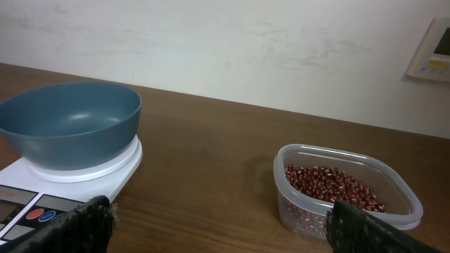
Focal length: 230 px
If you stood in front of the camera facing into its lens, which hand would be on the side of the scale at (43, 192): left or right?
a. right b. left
a.
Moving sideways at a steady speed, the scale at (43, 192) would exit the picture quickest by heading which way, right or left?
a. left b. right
a.
